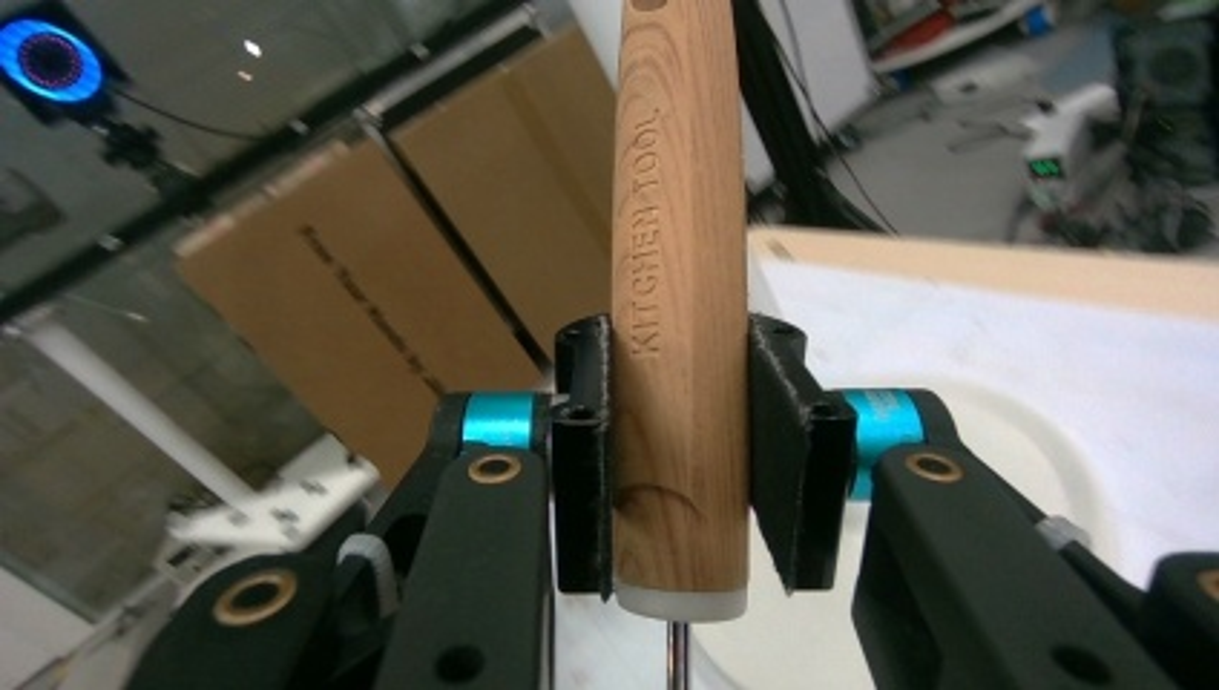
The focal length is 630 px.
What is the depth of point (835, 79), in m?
2.421
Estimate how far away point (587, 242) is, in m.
2.145
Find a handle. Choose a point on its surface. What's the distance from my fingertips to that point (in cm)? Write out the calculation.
Where the fingertips would meet: at (658, 380), depth ≈ 11.2 cm
Handle: at (679, 185), depth ≈ 9.8 cm
Ahead = object depth - fingertip depth = 9.8 - 11.2 = -1.4 cm
Right of the fingertips ≈ 0.2 cm
Down from the fingertips ≈ -3.2 cm
Straight-line distance = √(ahead² + right² + down²) = √((-1.4)² + 0.2² + (-3.2)²) = 3.5 cm
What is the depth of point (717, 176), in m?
0.100
